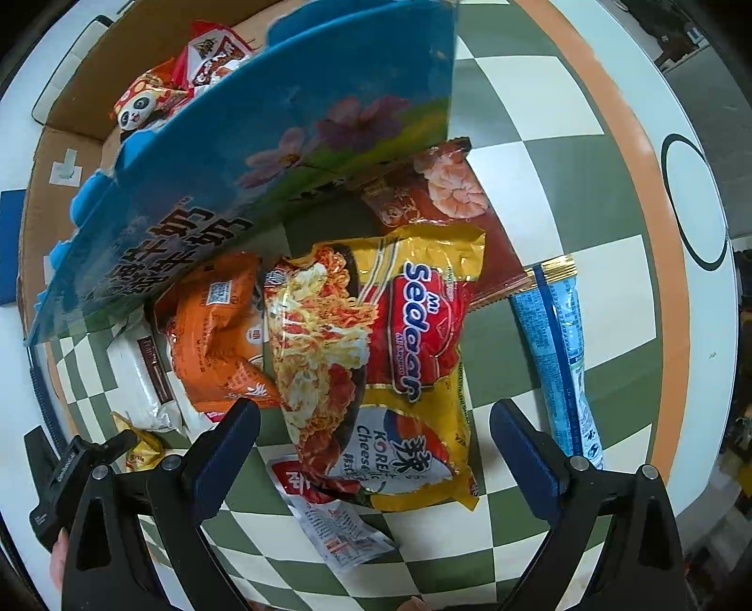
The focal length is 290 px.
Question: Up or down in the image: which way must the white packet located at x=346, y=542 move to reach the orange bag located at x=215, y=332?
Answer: up

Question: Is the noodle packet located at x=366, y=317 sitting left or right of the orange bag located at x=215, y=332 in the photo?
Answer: right

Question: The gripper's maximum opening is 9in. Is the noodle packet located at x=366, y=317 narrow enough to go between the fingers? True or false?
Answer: true

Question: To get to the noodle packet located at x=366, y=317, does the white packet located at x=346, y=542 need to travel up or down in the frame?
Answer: up

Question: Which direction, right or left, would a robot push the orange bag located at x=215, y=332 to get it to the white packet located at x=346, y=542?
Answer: right

